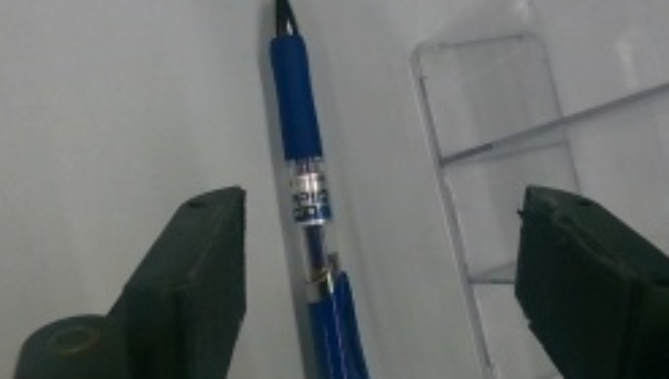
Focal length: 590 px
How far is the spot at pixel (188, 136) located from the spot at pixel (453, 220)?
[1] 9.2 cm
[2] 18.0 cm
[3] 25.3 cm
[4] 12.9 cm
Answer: 1
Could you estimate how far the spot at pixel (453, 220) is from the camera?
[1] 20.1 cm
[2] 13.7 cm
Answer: 1
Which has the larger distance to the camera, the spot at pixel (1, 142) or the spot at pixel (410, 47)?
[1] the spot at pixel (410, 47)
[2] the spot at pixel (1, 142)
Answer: 1
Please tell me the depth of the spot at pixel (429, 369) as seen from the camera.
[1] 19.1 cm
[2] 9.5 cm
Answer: 1
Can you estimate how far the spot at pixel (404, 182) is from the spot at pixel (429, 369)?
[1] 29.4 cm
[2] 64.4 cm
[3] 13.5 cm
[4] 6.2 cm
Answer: 4
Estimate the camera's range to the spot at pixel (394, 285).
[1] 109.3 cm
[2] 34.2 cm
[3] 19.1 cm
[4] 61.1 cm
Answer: 3
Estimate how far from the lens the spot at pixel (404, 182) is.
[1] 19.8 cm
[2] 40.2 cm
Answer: 1
